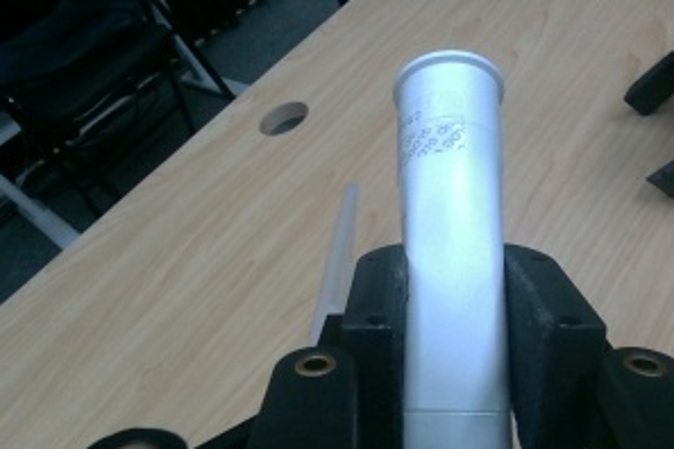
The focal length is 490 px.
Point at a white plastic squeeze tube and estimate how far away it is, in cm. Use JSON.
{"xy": [457, 441], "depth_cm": 8.9}
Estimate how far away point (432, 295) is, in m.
0.097
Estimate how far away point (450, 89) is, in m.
0.118
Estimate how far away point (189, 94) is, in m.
1.777
